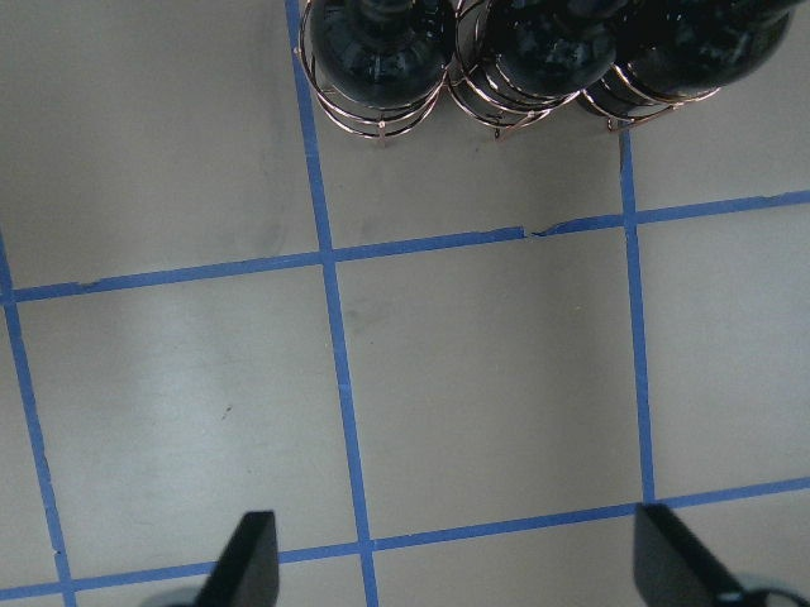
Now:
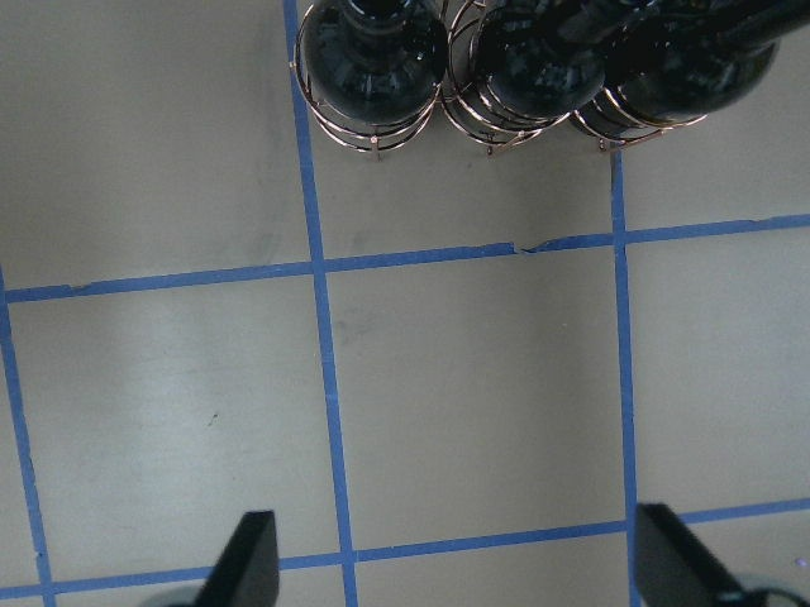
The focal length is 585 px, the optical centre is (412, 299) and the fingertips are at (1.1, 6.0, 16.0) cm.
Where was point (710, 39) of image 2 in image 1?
[724, 9]
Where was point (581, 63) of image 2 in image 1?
[592, 38]
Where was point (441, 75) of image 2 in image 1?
[449, 55]
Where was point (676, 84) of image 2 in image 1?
[688, 57]
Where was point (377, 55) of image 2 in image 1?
[386, 35]
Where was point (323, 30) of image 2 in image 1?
[329, 14]
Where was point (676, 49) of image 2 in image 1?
[688, 22]
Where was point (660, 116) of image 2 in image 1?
[671, 92]
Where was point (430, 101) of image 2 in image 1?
[437, 85]
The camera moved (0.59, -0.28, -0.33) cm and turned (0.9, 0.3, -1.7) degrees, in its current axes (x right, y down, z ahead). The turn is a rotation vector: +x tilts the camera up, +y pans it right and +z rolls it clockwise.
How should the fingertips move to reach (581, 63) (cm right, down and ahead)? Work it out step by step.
In image 1: (592, 38)
Lens distortion: small
Without the rotation = (592, 38) rotated by (-0.9, -0.3, 1.7) degrees = (595, 55)
Parallax in x = 595 - 581 = 14 px
Pixels from centre = 595 - 412 = 183 px
Depth = (focal length * move right - pixels from centre * move ahead) / parallax = (585 * 0.59 - 183 * (-0.33)) / 14 = (345.15 - (-60.39)) / 14 = 405.54 / 14 = 29.0 cm
Right of the camera = (x - centre x) * depth / focal length = (581 - 412) * 29.0 / 585 = 8.4 cm
Down from the camera = (y - centre y) * depth / focal length = (63 - 299) * 29.0 / 585 = -11.7 cm
Offset = (right, down, depth) - fingertips = (8.4, -11.7, 29.0) - (1.1, 6.0, 16.0) = (7.3, -17.7, 13.0) cm
Between the fingers? no
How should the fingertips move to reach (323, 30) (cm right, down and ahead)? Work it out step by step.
In image 1: (329, 14)
Lens distortion: small
Without the rotation = (329, 14) rotated by (-0.9, -0.3, 1.7) degrees = (335, 23)
Parallax in x = 335 - 323 = 12 px
Pixels from centre = 335 - 412 = -77 px
Depth = (focal length * move right - pixels from centre * move ahead) / parallax = (585 * 0.59 - (-77) * (-0.33)) / 12 = (345.15 - 25.41) / 12 = 319.74 / 12 = 26.6 cm
Right of the camera = (x - centre x) * depth / focal length = (323 - 412) * 26.6 / 585 = -4.0 cm
Down from the camera = (y - centre y) * depth / focal length = (30 - 299) * 26.6 / 585 = -12.2 cm
Offset = (right, down, depth) - fingertips = (-4.0, -12.2, 26.6) - (1.1, 6.0, 16.0) = (-5.1, -18.2, 10.6) cm
Between the fingers? no
